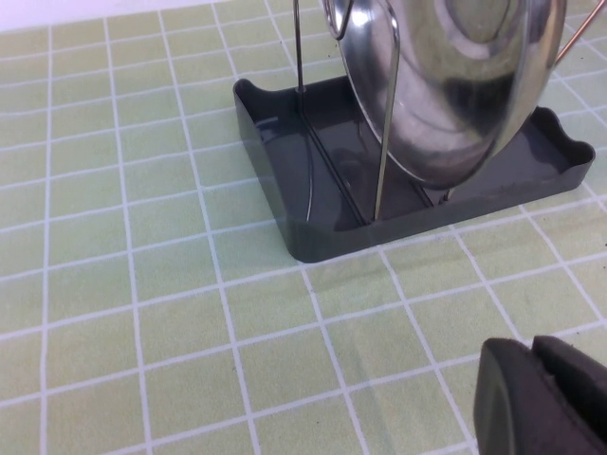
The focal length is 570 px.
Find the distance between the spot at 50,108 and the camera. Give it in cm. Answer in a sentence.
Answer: The range from the camera to the spot at 50,108 is 46.8 cm.
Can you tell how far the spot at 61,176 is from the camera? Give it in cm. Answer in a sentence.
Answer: Measured from the camera, the spot at 61,176 is 41.3 cm away.
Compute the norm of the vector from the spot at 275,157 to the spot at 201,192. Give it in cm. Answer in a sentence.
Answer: In the real scene, the spot at 275,157 and the spot at 201,192 are separated by 6.1 cm, point to point.
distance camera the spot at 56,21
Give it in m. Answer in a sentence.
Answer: The camera sees the spot at 56,21 at a depth of 0.552 m.
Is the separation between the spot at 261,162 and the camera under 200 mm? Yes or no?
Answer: No
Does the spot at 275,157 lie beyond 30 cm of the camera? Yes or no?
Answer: Yes
